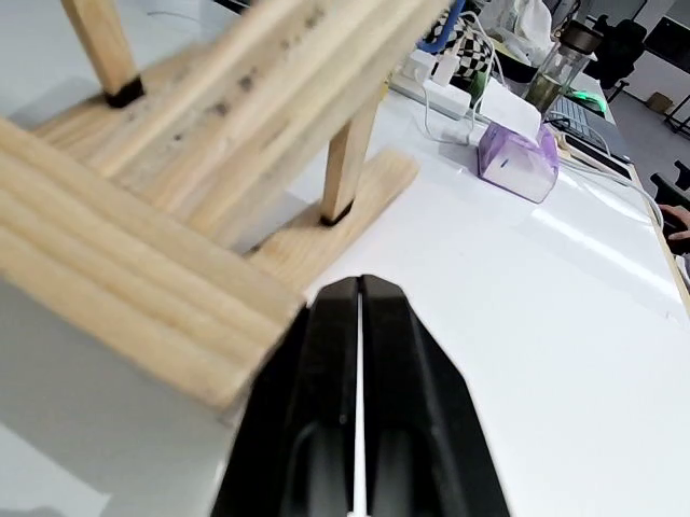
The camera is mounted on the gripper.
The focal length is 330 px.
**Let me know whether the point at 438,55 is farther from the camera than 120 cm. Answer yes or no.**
No

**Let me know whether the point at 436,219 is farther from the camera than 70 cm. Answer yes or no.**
No

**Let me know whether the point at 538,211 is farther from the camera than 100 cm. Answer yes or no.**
No

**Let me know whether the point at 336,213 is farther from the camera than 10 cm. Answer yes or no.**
Yes

